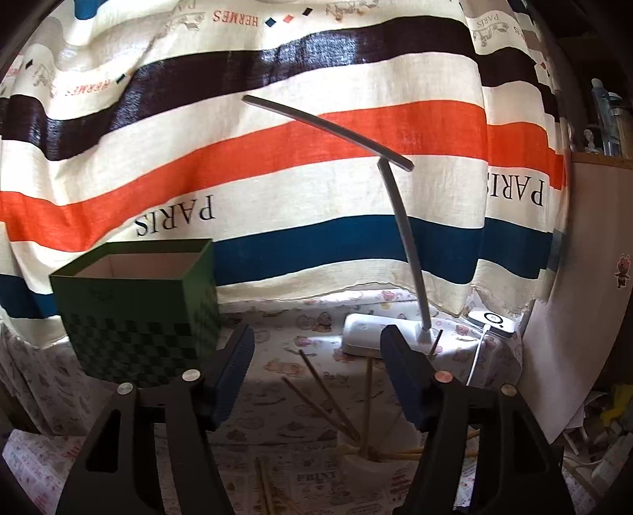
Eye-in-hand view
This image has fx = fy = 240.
For the surface at (372, 322) and the surface at (143, 242), how much farther from the camera is the first? roughly 6.7 cm
Along the viewing direction, how far away is the surface at (188, 342)? roughly 18.1 cm
What's the distance to the surface at (186, 180) from the camera position? roughly 28.0 cm
the depth at the surface at (426, 119)? roughly 20.9 cm
Distance, the surface at (301, 345) to the surface at (186, 180)? roughly 26.8 cm
What's the camera depth reading for the surface at (336, 258)? roughly 33.4 cm
Range to the surface at (301, 345)? roughly 30.4 cm
